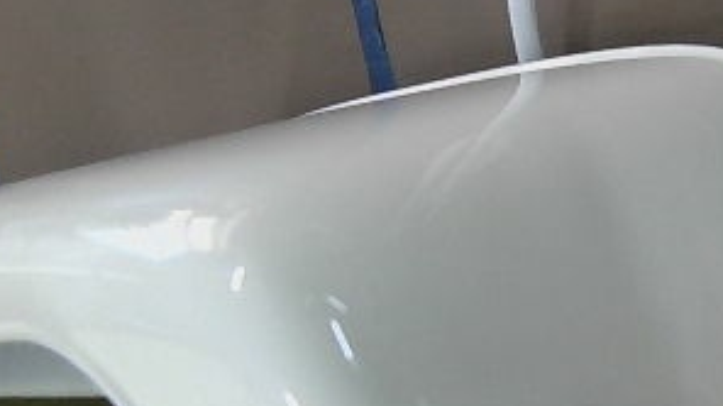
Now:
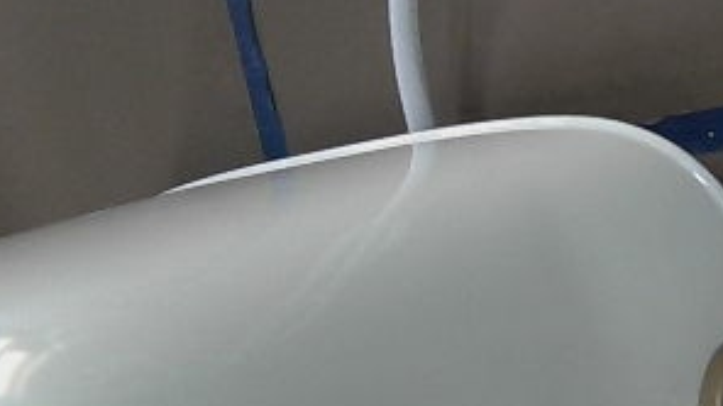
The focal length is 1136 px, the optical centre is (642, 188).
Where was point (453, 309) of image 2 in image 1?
[598, 199]
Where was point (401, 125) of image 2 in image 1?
[511, 57]
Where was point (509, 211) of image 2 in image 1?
[637, 120]
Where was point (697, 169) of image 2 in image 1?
out of view
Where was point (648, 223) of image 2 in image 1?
out of view
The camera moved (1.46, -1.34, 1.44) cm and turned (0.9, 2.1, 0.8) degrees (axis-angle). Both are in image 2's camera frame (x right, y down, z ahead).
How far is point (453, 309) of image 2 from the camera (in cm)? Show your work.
In image 1: (598, 199)
Lens distortion: small
Corrected for the turn = (598, 199) rotated by (-0.9, -2.1, -0.8) degrees = (556, 218)
Shift in x = 556 − 453 = 103 px
Pixels from centre = 556 − 642 = -86 px
Depth = (focal length × move right − pixels from centre × move ahead) ÷ shift = (1136 × 1.46 − (-86) × 1.44) ÷ 103 = (1658.56 − (-123.84)) ÷ 103 = 1782.4 ÷ 103 = 17.3 cm
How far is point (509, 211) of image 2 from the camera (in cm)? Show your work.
In image 1: (637, 120)
Lens distortion: small
Corrected for the turn = (637, 120) rotated by (-0.9, -2.1, -0.8) degrees = (595, 138)
Shift in x = 595 − 509 = 86 px
Pixels from centre = 595 − 642 = -47 px
Depth = (focal length × move right − pixels from centre × move ahead) ÷ shift = (1136 × 1.46 − (-47) × 1.44) ÷ 86 = (1658.56 − (-67.68)) ÷ 86 = 1726.24 ÷ 86 = 20.1 cm
